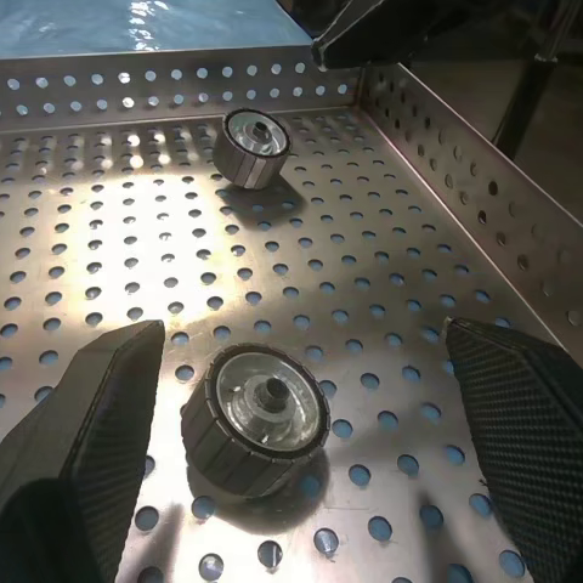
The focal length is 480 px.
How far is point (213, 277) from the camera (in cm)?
19.4
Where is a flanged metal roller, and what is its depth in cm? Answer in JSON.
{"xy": [254, 142], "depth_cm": 22.4}
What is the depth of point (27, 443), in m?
0.062
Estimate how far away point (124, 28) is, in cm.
39.7
